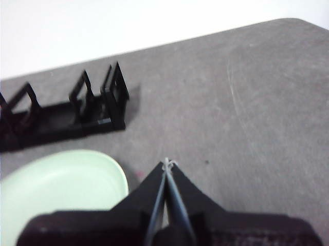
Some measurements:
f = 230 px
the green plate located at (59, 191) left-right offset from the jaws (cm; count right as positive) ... -14.3
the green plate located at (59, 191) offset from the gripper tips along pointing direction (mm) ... 138
